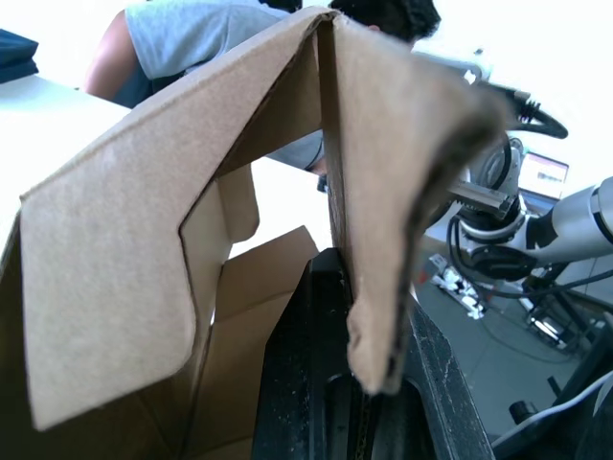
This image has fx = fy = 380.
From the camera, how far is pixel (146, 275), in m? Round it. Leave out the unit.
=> 0.05
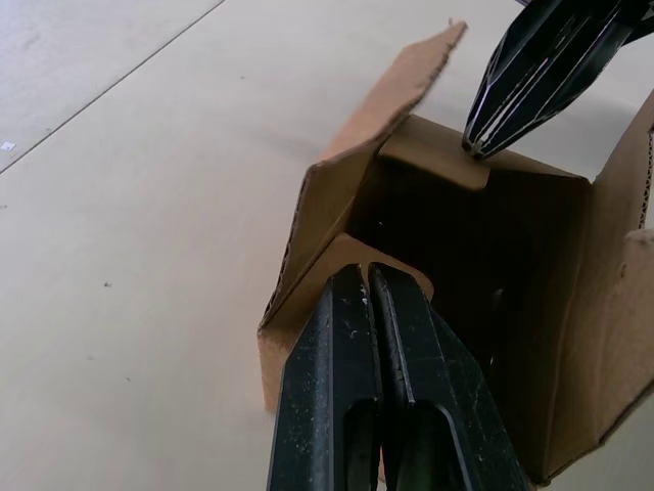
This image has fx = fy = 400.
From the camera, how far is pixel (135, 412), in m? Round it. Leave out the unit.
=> 0.12
